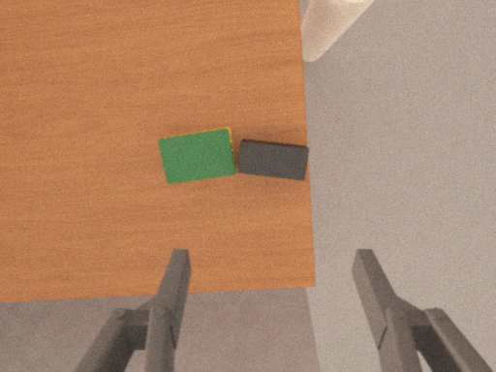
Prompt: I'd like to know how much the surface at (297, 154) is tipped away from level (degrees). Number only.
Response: 0

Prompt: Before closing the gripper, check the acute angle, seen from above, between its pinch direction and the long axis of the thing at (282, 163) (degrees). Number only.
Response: 6

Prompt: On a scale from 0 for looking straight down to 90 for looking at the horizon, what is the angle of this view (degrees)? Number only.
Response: 14

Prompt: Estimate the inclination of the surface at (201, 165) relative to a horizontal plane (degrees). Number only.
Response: 0

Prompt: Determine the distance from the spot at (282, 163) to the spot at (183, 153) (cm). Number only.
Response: 15

